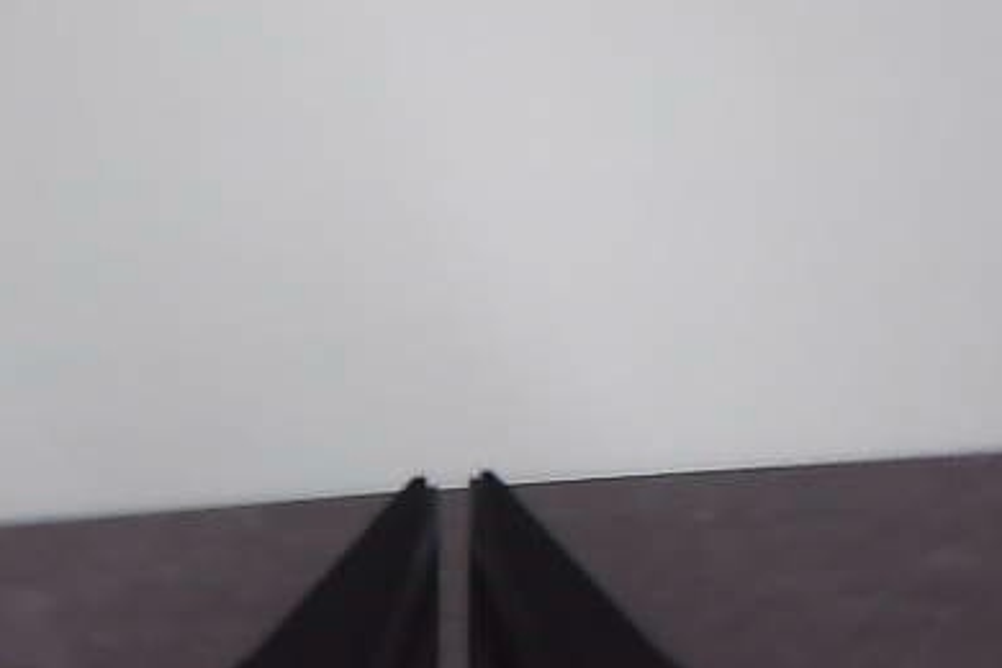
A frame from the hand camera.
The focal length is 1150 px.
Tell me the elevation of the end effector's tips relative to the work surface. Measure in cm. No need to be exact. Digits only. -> 23
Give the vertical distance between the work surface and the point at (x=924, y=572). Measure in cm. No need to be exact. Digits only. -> 0
